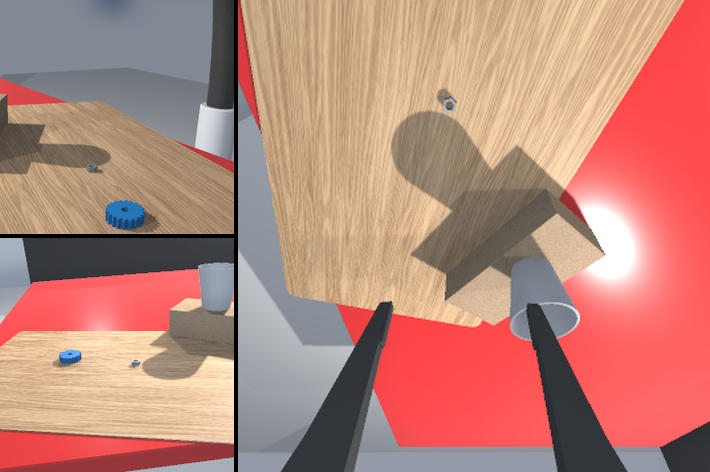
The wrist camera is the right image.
The gap between the jaw tips and the box is about 23.5cm.
Relative to the camera, the cup sits at a depth of 31.6cm.
The distance from the camera to the nut is 28.5cm.
Seen from the wrist camera, the cup is offset from the fingertips by 8.5cm right.
